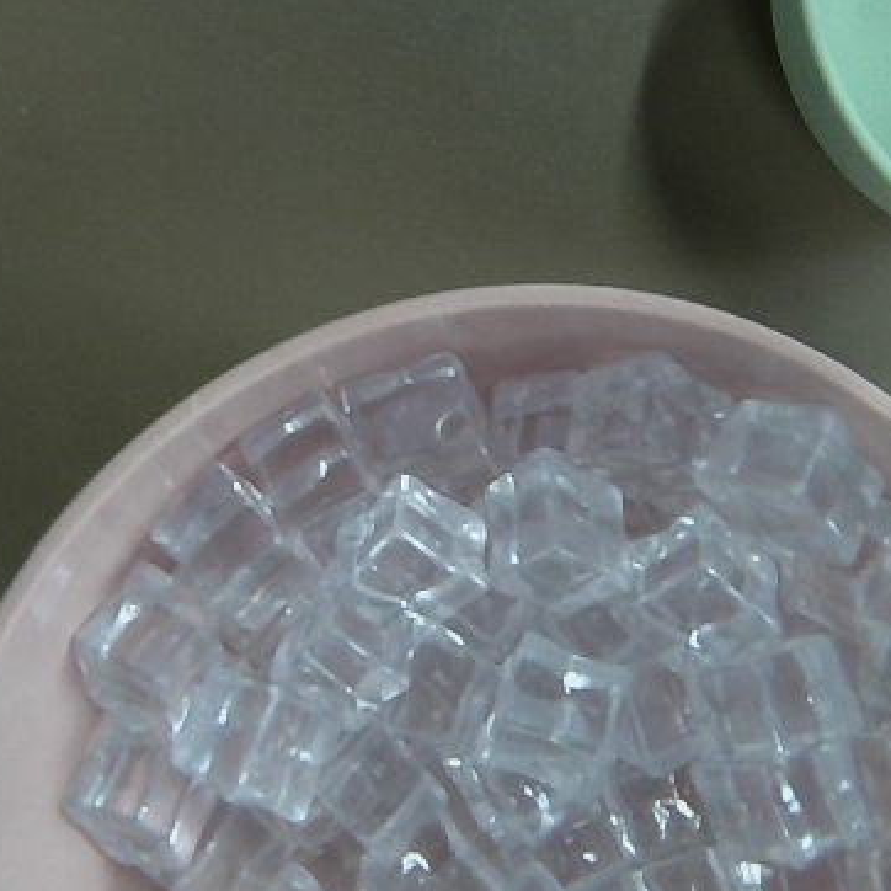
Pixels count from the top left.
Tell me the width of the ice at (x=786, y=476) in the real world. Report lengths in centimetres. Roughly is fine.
3 centimetres.
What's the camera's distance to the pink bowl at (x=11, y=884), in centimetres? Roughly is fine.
22 centimetres.
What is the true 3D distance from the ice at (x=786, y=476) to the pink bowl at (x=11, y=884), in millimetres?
163 millimetres.
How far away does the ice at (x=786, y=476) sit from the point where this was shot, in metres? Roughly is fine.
0.20 metres.
